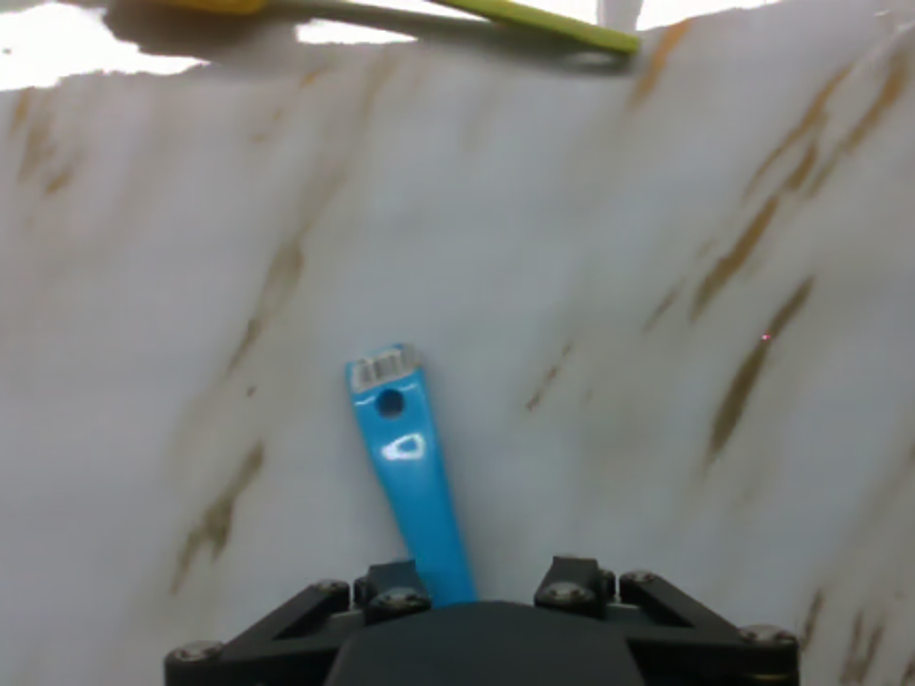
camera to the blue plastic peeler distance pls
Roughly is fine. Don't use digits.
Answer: Twenty-eight centimetres
